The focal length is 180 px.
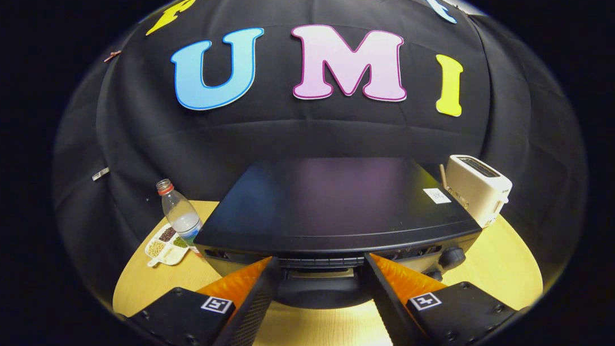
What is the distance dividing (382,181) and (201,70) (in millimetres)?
628

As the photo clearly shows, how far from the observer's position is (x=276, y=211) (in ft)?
0.653

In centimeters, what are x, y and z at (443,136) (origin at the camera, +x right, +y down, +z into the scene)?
(51.4, -17.3, 55.5)

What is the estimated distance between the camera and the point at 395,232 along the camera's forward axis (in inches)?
6.07

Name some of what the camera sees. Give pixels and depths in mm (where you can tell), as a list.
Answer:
- black toaster oven [334,207]: 198 mm
- clear plastic bottle [180,213]
- pale wooden table [497,267]
- white slot toaster [478,188]: 295 mm
- round knob [452,255]: 137 mm

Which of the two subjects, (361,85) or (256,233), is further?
(361,85)

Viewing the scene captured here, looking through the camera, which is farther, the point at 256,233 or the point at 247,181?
the point at 247,181

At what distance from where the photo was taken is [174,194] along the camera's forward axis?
25.7 cm

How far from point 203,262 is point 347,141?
55.1 cm

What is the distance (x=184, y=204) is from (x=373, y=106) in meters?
0.567

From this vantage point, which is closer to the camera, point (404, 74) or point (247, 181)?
point (247, 181)

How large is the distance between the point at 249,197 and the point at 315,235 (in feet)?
0.361

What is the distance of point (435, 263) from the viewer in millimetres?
161

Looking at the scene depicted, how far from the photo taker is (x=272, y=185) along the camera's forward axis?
0.256 metres

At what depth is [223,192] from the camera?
0.627m

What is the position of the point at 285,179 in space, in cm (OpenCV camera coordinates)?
(-3.2, 1.1, 26.8)

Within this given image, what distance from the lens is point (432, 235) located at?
14.1 cm

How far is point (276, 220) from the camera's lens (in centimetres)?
18.5
